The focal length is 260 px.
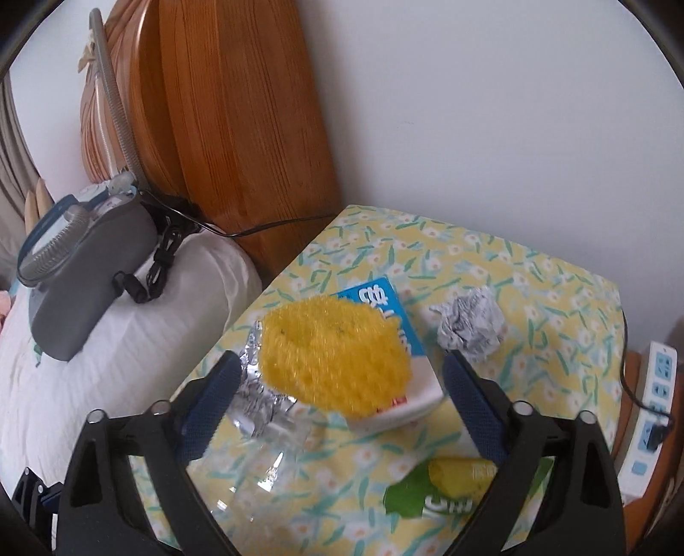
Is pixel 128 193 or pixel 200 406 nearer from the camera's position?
pixel 200 406

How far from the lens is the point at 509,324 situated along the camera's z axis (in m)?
0.201

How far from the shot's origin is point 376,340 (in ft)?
0.351

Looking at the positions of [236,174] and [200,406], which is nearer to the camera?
[200,406]

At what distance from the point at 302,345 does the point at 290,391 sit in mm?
26

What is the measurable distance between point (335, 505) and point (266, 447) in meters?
0.072

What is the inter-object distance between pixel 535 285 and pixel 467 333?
12.6 centimetres

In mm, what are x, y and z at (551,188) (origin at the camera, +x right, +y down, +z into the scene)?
(235, -103, 211)

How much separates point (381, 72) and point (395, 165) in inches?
4.92

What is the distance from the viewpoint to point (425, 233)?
0.294 meters

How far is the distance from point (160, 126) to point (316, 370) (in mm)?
348

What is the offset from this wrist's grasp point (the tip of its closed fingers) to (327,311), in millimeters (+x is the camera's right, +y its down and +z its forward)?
(-8, -22, 2)

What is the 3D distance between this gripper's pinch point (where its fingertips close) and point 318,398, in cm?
2.7

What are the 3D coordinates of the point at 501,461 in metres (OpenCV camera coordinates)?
(0.047, 0.053, 0.053)

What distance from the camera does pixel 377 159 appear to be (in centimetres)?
32.3

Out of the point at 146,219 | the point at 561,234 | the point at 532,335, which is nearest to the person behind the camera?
the point at 532,335

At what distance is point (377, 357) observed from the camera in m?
0.106

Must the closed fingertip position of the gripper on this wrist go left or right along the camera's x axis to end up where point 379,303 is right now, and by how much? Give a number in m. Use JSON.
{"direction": "right", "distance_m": 0.028}

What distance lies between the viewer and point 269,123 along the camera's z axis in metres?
0.238

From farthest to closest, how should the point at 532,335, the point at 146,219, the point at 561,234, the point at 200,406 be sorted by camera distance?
the point at 146,219
the point at 561,234
the point at 532,335
the point at 200,406

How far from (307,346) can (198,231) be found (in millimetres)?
264

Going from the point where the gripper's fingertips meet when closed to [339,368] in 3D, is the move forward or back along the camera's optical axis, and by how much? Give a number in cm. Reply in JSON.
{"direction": "back", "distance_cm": 2.3}

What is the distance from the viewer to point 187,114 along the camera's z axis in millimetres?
219

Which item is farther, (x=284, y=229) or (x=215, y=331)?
(x=284, y=229)

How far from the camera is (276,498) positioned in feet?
0.473

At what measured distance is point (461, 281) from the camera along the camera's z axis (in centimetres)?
24.2

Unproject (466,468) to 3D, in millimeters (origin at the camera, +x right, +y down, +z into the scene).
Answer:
(74, 110, 114)
